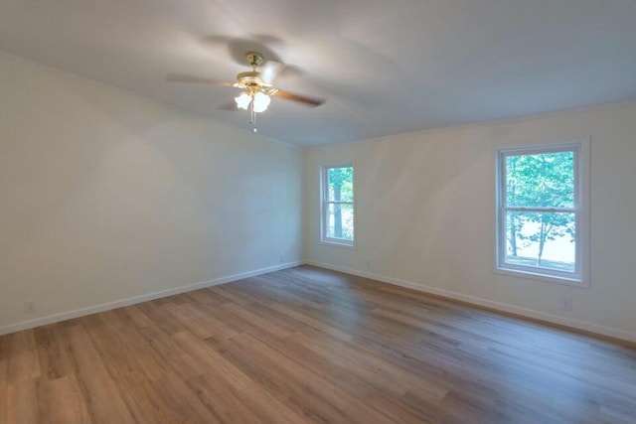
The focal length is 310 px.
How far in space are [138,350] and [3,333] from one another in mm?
1649

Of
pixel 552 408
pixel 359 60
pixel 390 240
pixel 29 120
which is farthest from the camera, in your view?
pixel 390 240

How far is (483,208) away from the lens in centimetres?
384

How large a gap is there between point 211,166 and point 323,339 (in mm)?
3127

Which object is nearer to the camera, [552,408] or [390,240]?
[552,408]

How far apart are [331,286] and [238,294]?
1378 millimetres

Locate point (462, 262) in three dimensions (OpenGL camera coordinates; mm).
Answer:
(1899, -666, -4051)

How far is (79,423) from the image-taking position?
6.39 ft

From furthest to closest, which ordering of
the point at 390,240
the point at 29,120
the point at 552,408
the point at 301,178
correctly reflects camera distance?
1. the point at 301,178
2. the point at 390,240
3. the point at 29,120
4. the point at 552,408

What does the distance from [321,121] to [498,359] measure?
3.48 m

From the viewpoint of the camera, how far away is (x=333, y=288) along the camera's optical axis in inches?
183

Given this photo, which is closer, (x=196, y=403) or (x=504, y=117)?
(x=196, y=403)

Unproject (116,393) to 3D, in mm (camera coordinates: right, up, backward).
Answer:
(-1464, -1323, -2244)

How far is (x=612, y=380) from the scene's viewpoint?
7.66 ft

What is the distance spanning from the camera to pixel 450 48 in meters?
2.34

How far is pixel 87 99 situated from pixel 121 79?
0.49 meters

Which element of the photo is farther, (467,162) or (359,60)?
(467,162)

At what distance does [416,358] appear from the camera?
8.74 ft

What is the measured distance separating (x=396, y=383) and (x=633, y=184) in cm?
290

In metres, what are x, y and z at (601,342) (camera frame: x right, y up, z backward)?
(2.69, -1.23, -2.93)

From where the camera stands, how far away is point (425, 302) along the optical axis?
4012mm

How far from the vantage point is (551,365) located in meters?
2.54

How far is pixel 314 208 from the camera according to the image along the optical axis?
6.07 metres
